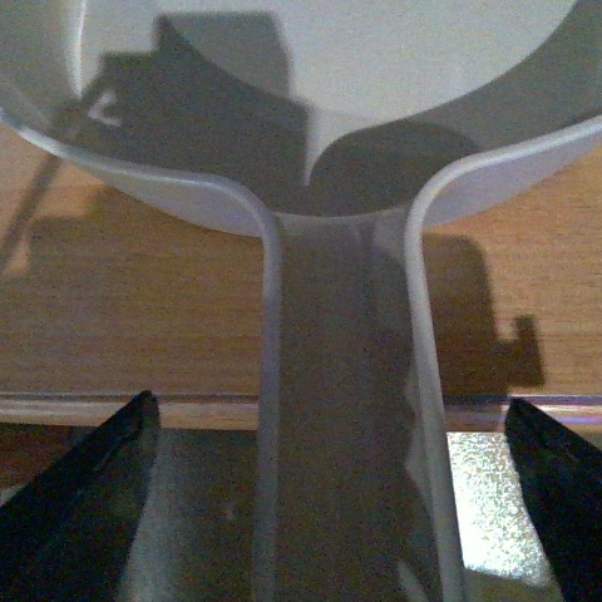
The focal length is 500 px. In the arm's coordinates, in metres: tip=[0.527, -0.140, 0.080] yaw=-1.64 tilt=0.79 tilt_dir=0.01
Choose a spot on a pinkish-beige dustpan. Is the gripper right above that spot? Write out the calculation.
Pinkish-beige dustpan: pixel (388, 74)
Spot straight below the gripper: (326, 424)
Gap right in the image ≈ 0.022 m
Gap up in the image ≈ 0.119 m
Image right, in the arm's axes = (cos(yaw), sin(yaw)) = (cos(-1.64), sin(-1.64)) = (-0.069, -0.998)
Image up, in the arm's axes = (-sin(yaw), cos(yaw)) = (0.998, -0.069)
Move = gap right × image right + gap up × image up = 0.022 × (-0.069, -0.998) + 0.119 × (0.998, -0.069) = (0.117, -0.030) m
New position = tip + move = (0.527, -0.140) + (0.117, -0.030) = (0.644, -0.170) m
Length of the move = √(0.117² + (-0.030)²) = 0.121 m
Lined up (within 0.02 m)? 0.121 ≥ 0.02, so no
